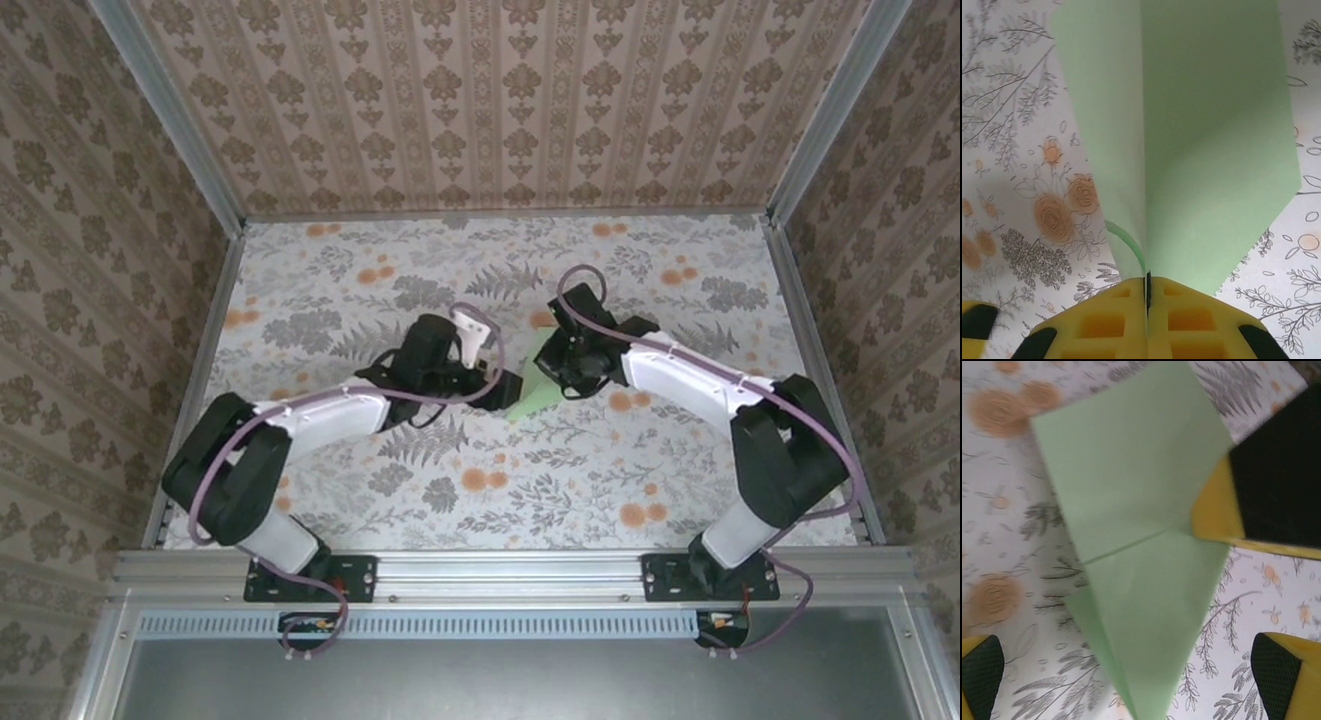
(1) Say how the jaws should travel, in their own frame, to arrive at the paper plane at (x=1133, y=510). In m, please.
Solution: 0.01 m right, 0.02 m up, 0.09 m forward.
